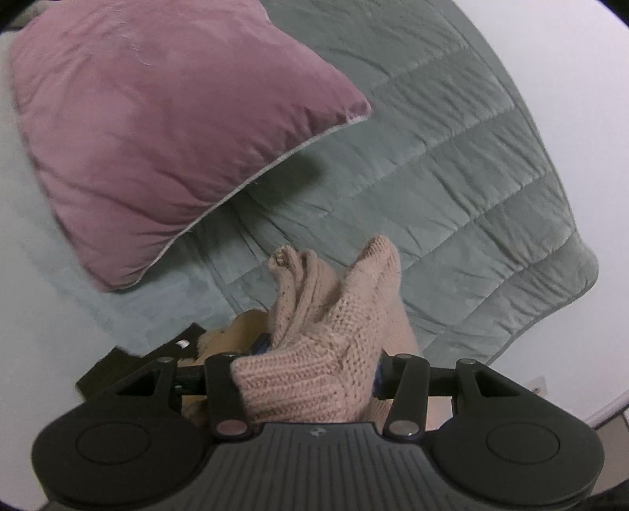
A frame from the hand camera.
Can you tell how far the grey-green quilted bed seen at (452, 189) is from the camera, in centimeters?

roughly 45.9 centimeters

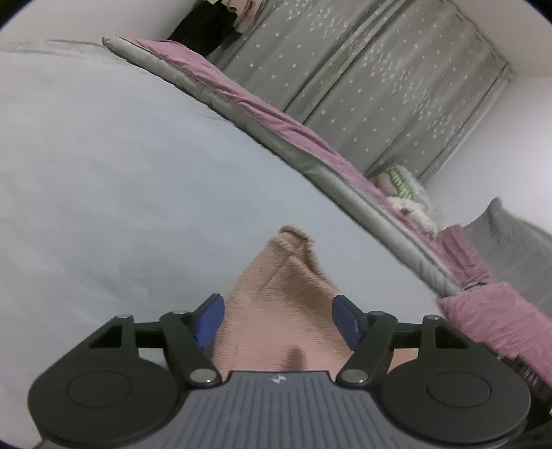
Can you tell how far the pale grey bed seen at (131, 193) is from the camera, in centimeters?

roughly 24.6 centimeters

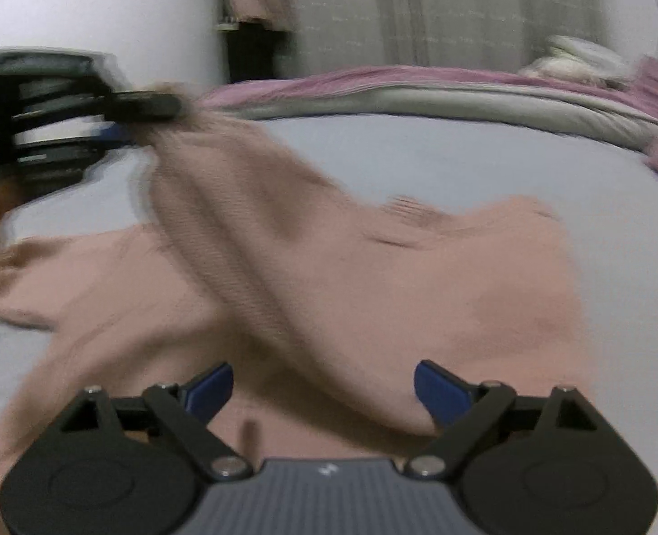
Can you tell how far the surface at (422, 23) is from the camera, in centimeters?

roughly 167.7 centimeters

